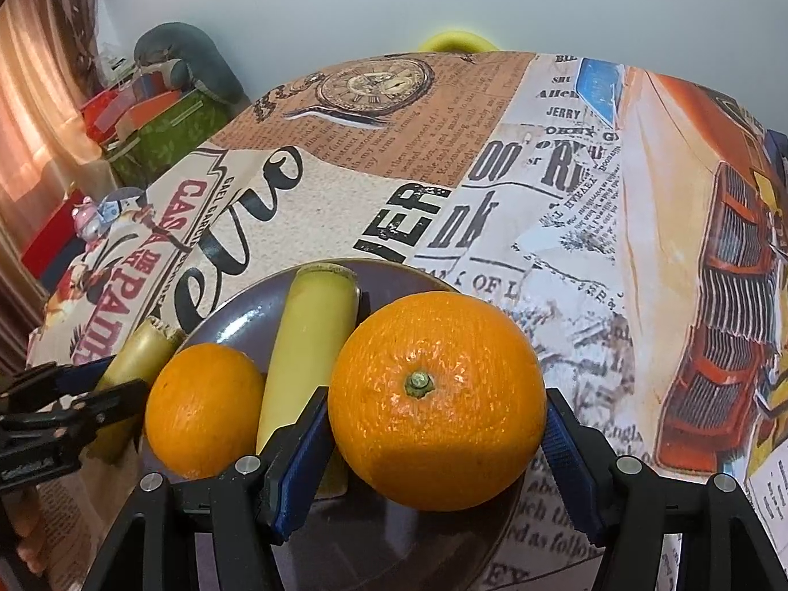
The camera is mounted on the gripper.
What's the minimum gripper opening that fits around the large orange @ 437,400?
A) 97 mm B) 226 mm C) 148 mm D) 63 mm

D) 63 mm

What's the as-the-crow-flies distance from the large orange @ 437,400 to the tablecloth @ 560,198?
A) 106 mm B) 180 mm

B) 180 mm

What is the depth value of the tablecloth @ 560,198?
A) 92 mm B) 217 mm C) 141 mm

B) 217 mm

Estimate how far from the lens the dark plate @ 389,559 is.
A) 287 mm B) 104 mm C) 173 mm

B) 104 mm

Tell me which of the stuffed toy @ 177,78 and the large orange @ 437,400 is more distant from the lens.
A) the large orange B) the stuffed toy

B) the stuffed toy

